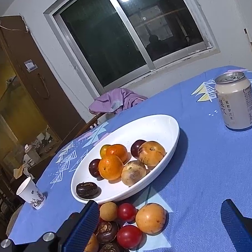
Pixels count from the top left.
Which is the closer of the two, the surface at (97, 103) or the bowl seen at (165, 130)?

The bowl seen at (165, 130) is the nearer one.

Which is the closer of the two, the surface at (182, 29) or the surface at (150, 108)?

The surface at (150, 108) is the nearer one.

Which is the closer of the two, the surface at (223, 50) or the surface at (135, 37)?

The surface at (223, 50) is the nearer one.

